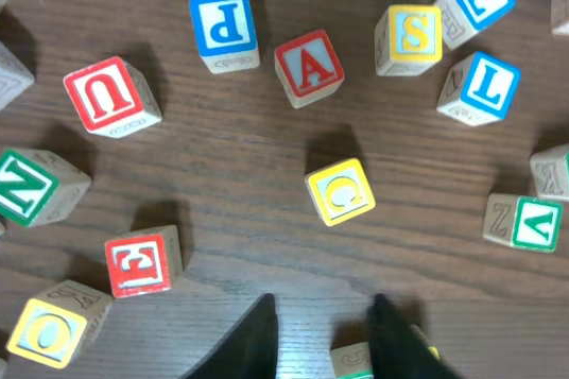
Prompt: To push the red-framed cube @ (108, 89) away from the gripper, which side of it should your hand go on, left or right, as seen from the camera?
Response: right

Prompt: A tool is carried from the red-framed cube @ (108, 89) straight over to the yellow block @ (337, 184). Does it head left or right in the picture?
Response: right

